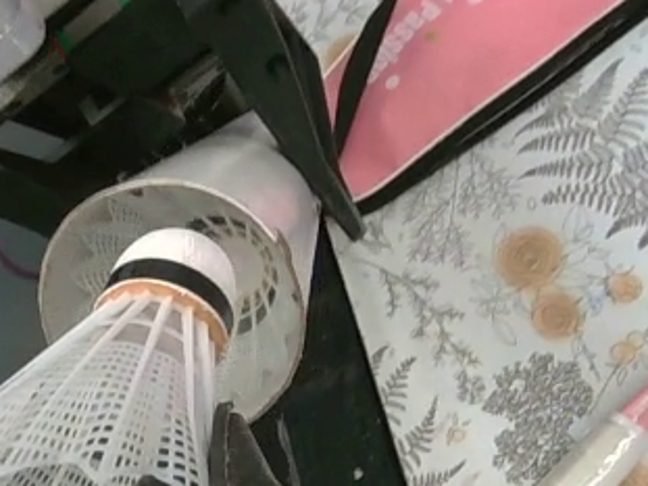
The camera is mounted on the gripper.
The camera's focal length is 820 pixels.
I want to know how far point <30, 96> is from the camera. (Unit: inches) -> About 10.3 inches from the camera.
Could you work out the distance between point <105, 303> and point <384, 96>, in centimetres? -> approx 46.6 centimetres
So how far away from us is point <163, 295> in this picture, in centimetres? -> The depth is 14.8 centimetres.
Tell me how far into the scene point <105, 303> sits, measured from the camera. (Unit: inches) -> That's 5.8 inches.
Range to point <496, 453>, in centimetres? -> Close to 47.9 centimetres.
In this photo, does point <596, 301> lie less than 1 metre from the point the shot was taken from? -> yep
